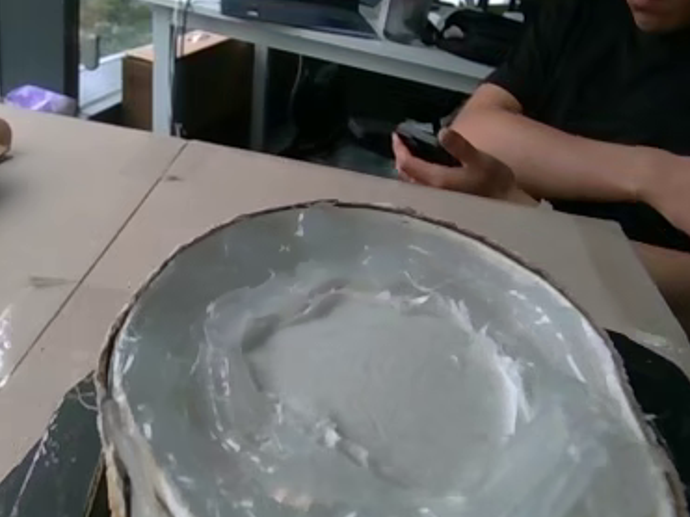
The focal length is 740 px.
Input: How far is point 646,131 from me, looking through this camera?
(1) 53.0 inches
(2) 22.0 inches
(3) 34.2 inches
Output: (3) 34.2 inches
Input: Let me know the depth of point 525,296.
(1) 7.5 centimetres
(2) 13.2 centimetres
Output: (1) 7.5 centimetres
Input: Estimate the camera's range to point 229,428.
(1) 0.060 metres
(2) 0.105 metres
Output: (1) 0.060 metres
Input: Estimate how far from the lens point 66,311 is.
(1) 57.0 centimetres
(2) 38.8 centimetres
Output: (2) 38.8 centimetres
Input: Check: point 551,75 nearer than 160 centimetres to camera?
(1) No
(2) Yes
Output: (2) Yes
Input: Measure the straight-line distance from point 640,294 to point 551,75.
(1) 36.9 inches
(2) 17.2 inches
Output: (2) 17.2 inches
